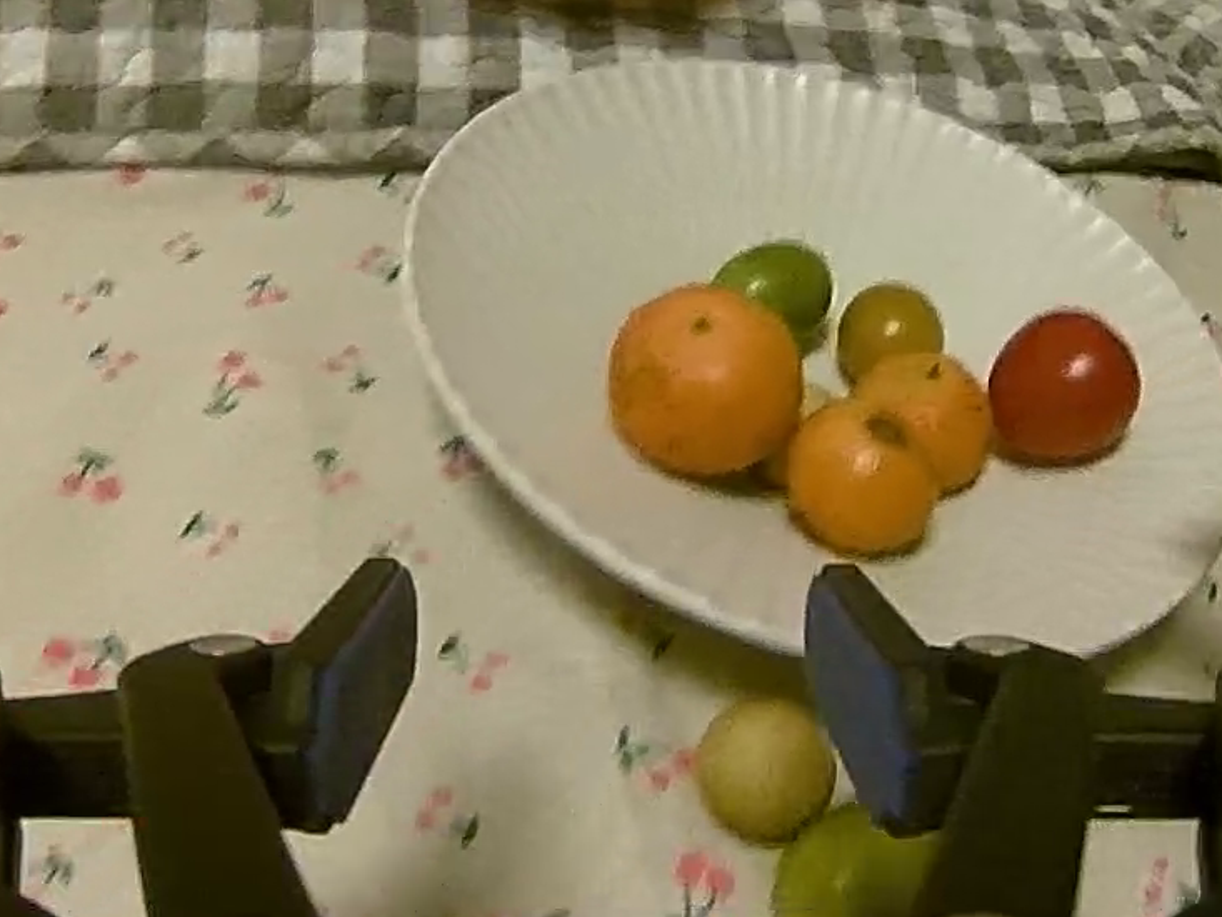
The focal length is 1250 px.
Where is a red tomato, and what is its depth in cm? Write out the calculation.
Pixel: (1064, 387)
Endpoints: (1064, 310), (1064, 466)
Span in the image = 466 − 310 = 156 px
True span ≈ 3.7 cm
Distance from the camera = focal length × true span / span in the image = 1250 × 3.7 / 156 = 29.6 cm
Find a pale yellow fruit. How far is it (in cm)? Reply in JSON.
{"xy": [767, 766], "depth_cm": 21.3}
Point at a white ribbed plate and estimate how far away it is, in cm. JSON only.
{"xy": [631, 162], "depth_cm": 33.9}
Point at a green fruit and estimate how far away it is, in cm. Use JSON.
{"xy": [847, 871], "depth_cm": 19.6}
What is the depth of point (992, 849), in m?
0.070
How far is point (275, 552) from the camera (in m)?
0.244
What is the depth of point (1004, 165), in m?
0.356
